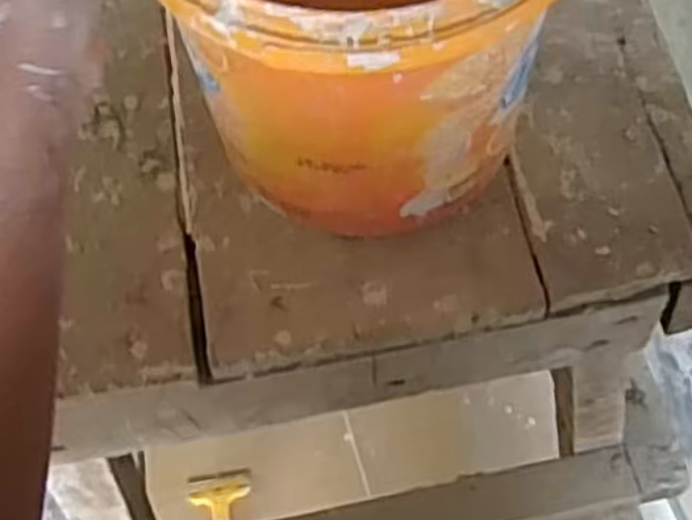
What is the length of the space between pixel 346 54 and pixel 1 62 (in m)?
0.099

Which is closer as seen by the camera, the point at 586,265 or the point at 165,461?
the point at 586,265

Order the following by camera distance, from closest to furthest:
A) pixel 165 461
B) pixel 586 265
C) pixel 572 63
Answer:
1. pixel 586 265
2. pixel 572 63
3. pixel 165 461

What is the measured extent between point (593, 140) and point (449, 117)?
12.6cm

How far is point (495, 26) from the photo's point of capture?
0.926ft

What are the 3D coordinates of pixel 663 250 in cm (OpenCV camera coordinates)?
(14.5, -0.4, 41.3)

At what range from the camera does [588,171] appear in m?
0.430

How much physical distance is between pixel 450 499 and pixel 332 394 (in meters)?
0.304

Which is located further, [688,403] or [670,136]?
[688,403]

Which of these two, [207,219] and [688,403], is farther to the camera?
[688,403]

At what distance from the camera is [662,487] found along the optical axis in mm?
698

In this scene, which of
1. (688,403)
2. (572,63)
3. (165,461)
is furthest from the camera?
(165,461)

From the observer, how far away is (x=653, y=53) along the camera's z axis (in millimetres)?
455

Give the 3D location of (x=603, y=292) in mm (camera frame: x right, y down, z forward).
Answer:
(117, 15, 412)

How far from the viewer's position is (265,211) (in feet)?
1.409

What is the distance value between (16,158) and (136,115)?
18.5 cm

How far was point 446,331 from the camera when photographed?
0.409 metres

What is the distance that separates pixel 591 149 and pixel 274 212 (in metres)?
0.155

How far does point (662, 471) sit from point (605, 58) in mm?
375

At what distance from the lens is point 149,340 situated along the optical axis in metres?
0.406

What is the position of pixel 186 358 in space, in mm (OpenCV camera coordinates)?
(-68, 42, 405)

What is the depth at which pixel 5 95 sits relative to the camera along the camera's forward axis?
0.876 feet

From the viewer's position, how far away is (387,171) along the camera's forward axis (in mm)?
365
